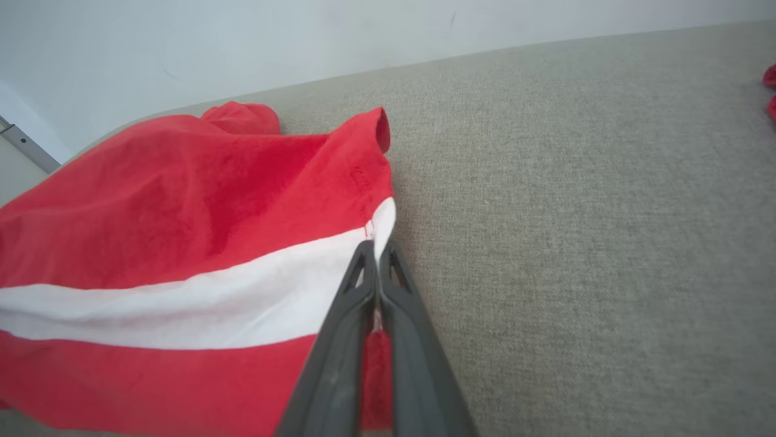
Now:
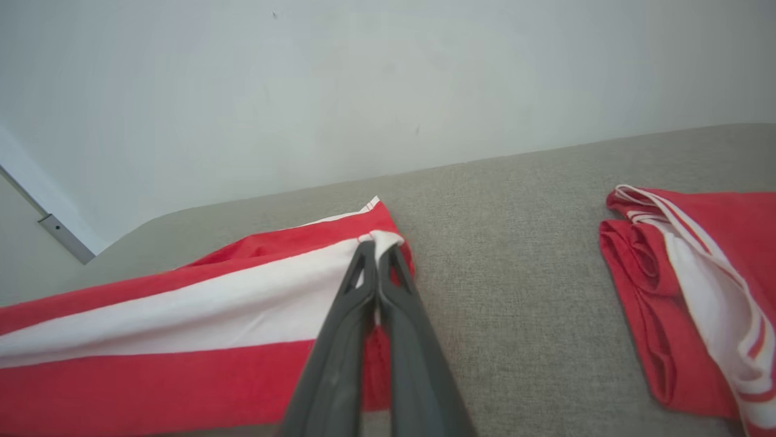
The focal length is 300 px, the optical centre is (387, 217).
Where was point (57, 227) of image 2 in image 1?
[22, 140]
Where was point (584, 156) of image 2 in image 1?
[701, 35]
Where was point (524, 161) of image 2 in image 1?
[619, 38]
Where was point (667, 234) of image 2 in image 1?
out of view
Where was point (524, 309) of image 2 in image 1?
[688, 205]
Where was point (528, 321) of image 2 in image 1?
[701, 223]
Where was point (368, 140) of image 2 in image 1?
[388, 29]
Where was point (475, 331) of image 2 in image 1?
[616, 235]
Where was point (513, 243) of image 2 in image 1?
[642, 123]
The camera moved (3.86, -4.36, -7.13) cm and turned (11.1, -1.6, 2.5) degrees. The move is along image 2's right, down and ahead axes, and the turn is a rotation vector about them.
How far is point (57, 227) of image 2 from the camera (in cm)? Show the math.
In image 1: (22, 140)
Lens distortion: too large to triangulate
Estimated depth ~ 82.5 cm
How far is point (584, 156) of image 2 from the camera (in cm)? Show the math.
In image 1: (701, 35)
Lens distortion: too large to triangulate
Estimated depth ~ 29.6 cm
